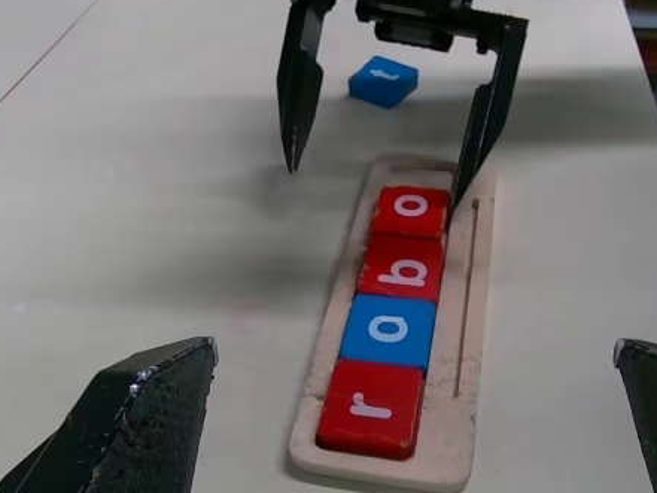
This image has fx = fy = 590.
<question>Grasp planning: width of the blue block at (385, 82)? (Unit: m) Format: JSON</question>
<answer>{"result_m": 0.033}</answer>
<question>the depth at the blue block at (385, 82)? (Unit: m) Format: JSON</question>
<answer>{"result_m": 0.324}</answer>
